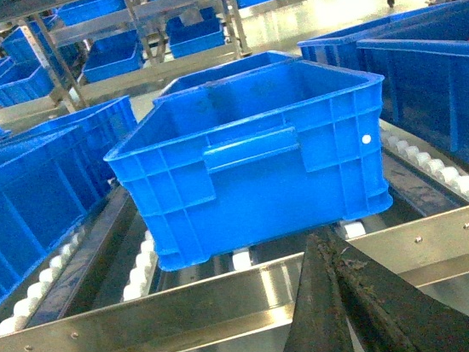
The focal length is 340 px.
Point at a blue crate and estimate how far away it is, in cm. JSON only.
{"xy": [269, 159], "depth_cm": 38.1}
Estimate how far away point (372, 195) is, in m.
0.43
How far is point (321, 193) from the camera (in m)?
0.42
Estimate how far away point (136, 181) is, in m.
0.37
